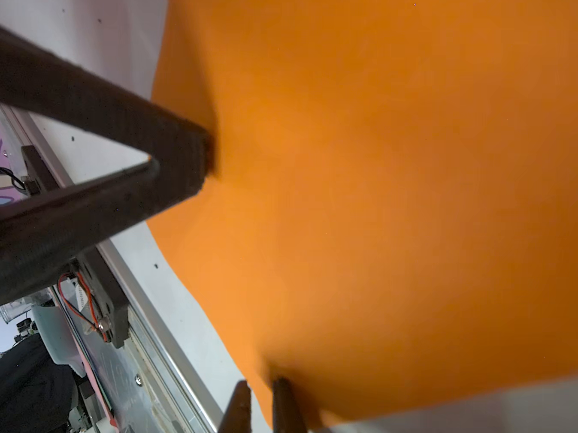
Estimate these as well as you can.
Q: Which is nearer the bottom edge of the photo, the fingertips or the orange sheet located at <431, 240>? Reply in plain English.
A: The fingertips are closer to the bottom edge than the orange sheet located at <431, 240>.
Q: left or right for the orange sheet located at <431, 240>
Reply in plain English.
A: The lateral correction needed for the orange sheet located at <431, 240> is to the right.
